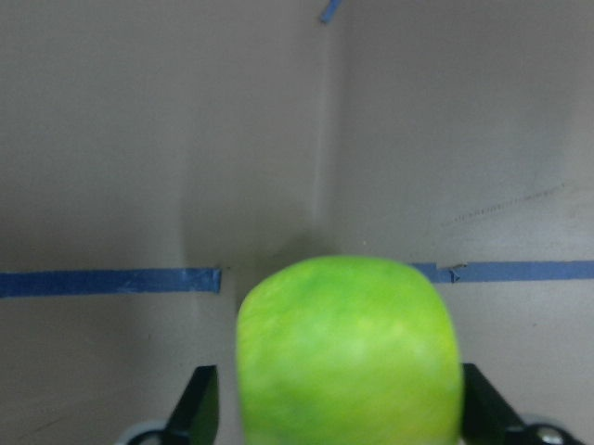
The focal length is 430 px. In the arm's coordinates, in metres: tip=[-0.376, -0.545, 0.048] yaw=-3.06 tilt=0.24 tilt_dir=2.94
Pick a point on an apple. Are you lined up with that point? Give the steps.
Apple: at (349, 359)
Spot straight below the gripper: (332, 378)
Gap right in the picture ≈ 0.001 m
Gap up in the picture ≈ 0.015 m
Picture right, in the arm's axes = (cos(yaw), sin(yaw)) = (cos(-3.06), sin(-3.06)) = (-0.997, -0.082)
Picture up, in the arm's axes = (-sin(yaw), cos(yaw)) = (0.082, -0.997)
Move = gap right × picture right + gap up × picture up = 0.001 × (-0.997, -0.082) + 0.015 × (0.082, -0.997) = (0.000, -0.015) m
New position = tip + move = (-0.376, -0.545) + (0.000, -0.015) = (-0.376, -0.560) m
Distance to move = √(0.000² + (-0.015)²) = 0.015 m
Lined up (within 0.02 m)? 0.015 < 0.02, so yes
